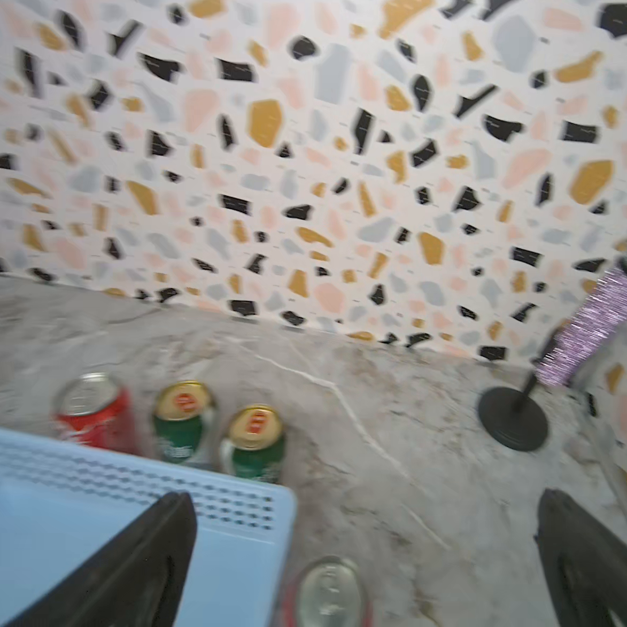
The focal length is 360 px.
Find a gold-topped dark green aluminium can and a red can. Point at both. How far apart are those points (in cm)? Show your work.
Gold-topped dark green aluminium can: pixel (254, 443), depth ≈ 34.8 cm
Red can: pixel (93, 418), depth ≈ 35.2 cm
Difference in the image plane ≈ 15.9 cm
Depth difference = 35.2 - 34.8 = 0.4 cm
Total distance = √(difference in the image plane² + depth difference²) = √(15.9² + 0.4²) = 15.9 cm
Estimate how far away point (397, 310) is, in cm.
66.8
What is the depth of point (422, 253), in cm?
61.0
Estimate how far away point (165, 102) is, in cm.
53.3
